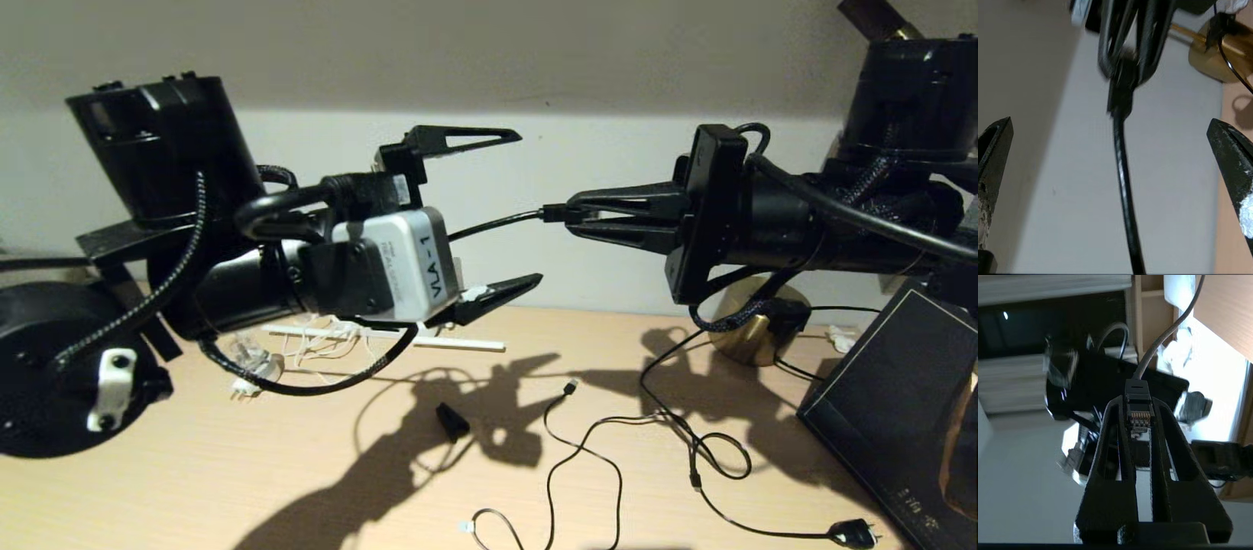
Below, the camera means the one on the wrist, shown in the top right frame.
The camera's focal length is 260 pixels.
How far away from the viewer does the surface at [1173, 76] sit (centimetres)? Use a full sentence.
The z-distance from the camera to the surface at [1173, 76] is 62.2 cm.
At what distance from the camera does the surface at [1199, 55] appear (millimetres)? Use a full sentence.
The distance from the camera to the surface at [1199, 55] is 608 mm.
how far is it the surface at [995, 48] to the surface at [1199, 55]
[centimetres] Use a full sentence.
The 3D distance between the surface at [995, 48] and the surface at [1199, 55] comes to 43.0 cm.
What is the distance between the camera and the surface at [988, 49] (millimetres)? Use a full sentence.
In camera coordinates, the surface at [988, 49] has a depth of 423 mm.
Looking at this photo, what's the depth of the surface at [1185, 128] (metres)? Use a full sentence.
The depth of the surface at [1185, 128] is 0.602 m.
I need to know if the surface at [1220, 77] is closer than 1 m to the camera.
Yes.
